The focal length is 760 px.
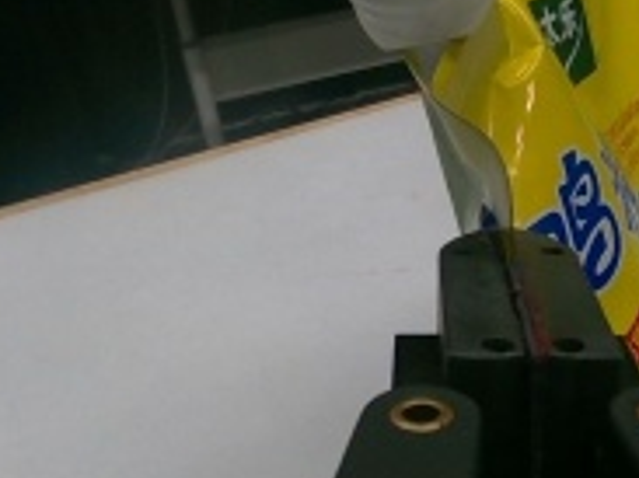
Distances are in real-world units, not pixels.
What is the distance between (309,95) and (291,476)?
161.6cm

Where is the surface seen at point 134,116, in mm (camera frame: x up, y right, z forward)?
(275, -407, 1786)

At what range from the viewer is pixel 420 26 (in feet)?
0.33

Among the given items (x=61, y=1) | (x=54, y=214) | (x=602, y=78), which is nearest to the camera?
(x=602, y=78)

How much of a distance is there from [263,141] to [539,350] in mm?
444

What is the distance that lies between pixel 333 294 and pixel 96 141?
1.55m

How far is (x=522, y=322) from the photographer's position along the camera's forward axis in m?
0.08

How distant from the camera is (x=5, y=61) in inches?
66.54

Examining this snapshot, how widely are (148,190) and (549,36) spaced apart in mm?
373

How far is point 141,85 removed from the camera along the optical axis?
1759mm

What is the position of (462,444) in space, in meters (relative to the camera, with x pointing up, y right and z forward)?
(-0.018, 0.013, 0.065)

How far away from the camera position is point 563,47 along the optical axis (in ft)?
0.43

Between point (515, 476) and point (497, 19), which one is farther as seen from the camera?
point (497, 19)

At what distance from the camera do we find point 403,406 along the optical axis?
0.236ft

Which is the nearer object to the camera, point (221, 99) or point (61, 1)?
point (61, 1)

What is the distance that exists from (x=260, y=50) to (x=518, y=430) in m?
1.73

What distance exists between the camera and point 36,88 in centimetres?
172.4

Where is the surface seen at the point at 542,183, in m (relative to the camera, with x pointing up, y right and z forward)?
(0.009, 0.034, 0.112)

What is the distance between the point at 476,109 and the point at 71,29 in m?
1.71

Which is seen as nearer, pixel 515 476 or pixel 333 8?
pixel 515 476

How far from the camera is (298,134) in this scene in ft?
1.67

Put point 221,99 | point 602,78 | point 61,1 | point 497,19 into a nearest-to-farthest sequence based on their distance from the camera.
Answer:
point 497,19
point 602,78
point 61,1
point 221,99

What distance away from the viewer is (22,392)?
33.2cm
